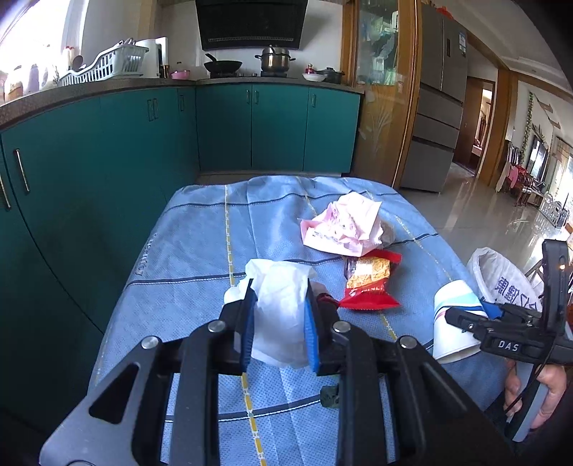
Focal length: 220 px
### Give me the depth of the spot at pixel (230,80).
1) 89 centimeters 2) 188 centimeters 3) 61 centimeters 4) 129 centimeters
4

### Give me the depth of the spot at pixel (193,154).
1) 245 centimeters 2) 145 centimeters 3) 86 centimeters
2

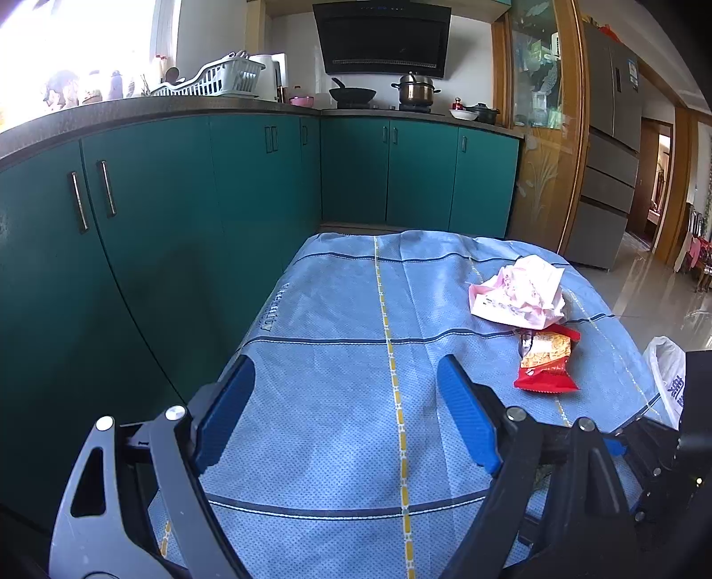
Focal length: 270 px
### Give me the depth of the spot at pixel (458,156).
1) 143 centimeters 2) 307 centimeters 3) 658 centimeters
1

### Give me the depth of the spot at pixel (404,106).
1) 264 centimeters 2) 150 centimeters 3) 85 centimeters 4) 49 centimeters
2

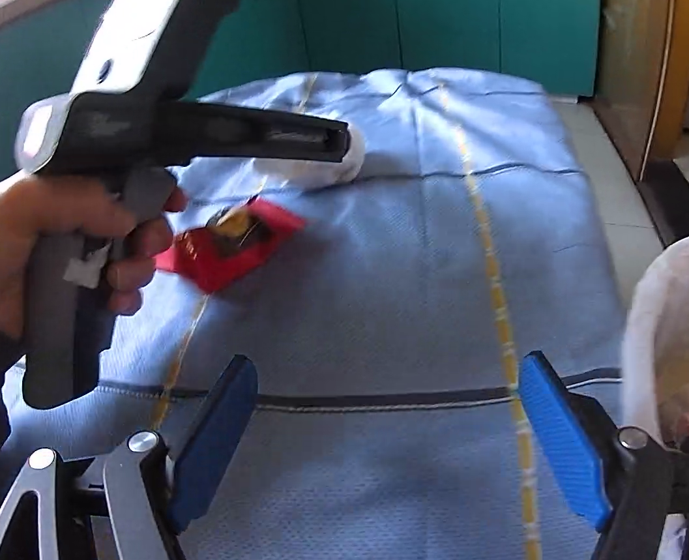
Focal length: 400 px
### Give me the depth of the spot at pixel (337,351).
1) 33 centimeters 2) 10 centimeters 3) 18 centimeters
3

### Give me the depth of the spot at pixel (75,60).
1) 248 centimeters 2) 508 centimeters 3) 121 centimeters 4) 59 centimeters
4

